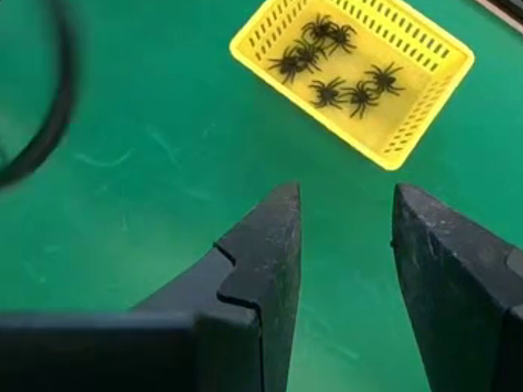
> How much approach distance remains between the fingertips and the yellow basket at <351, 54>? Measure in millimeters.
324
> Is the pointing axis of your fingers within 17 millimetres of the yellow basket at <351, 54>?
No
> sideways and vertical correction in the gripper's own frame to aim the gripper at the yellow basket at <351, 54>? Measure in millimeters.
right 22, then down 35
